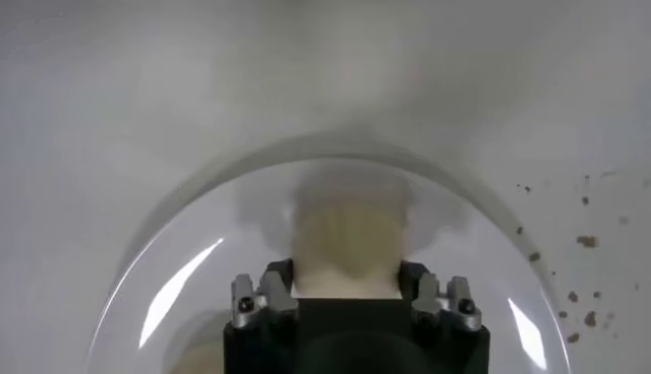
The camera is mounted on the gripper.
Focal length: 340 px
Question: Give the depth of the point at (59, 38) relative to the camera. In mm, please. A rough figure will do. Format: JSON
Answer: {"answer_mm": 249}

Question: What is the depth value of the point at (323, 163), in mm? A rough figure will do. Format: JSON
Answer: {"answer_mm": 223}

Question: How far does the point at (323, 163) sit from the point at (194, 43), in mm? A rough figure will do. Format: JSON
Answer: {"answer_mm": 136}

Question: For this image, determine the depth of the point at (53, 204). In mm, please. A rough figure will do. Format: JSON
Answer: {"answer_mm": 244}

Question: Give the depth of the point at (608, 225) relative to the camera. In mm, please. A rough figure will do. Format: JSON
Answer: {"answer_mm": 255}

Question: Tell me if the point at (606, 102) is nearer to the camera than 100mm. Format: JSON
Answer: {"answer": false}

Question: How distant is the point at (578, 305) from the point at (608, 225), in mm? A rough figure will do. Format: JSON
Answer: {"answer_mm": 66}

